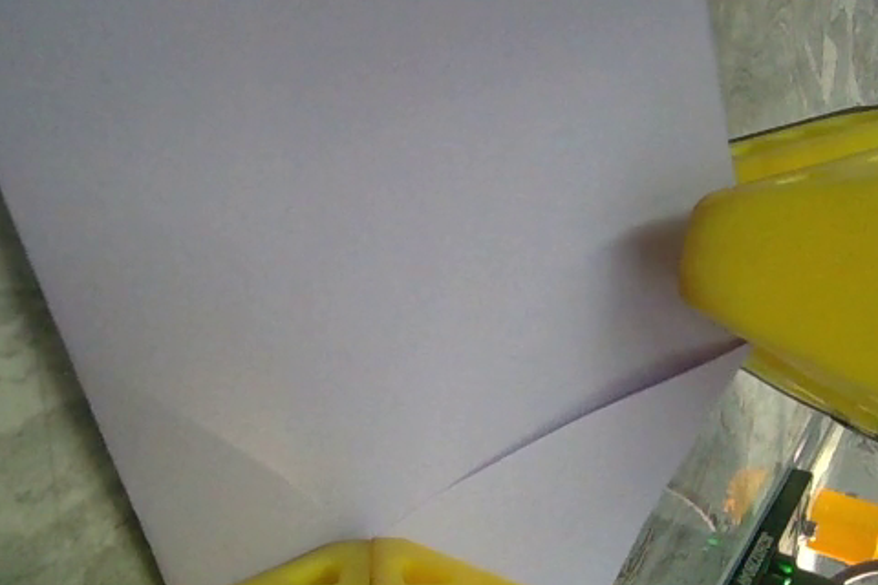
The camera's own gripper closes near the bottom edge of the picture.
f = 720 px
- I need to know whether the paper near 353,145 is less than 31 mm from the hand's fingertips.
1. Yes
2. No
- 2. No
